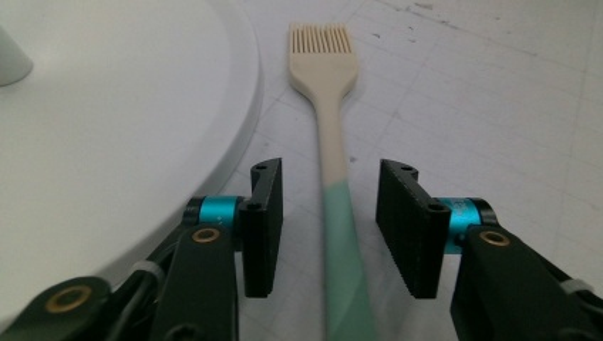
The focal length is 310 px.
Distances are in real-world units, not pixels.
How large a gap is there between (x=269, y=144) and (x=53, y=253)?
8.0 centimetres

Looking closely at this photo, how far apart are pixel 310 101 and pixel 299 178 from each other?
40mm

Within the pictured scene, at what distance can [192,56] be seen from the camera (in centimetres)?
13.8

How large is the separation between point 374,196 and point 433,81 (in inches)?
2.85

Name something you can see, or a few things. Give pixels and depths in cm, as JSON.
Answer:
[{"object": "brush", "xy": [322, 64], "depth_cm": 14.6}]

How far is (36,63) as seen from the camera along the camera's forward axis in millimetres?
134

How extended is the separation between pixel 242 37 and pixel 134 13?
5.8 cm

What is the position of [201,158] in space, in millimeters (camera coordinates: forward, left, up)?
(110, 36, 4)

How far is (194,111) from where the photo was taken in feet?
0.40

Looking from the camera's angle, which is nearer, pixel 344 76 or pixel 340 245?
pixel 340 245

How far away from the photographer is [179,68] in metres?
0.13

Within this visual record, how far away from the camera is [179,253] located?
62 millimetres

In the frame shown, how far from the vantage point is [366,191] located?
0.390 feet

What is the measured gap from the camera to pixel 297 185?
11.9cm

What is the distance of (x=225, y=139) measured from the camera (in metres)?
0.12

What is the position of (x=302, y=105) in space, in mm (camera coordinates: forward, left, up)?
(140, 0, 29)

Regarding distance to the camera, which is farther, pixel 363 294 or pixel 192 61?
pixel 192 61

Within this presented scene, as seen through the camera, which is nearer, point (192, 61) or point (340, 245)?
point (340, 245)
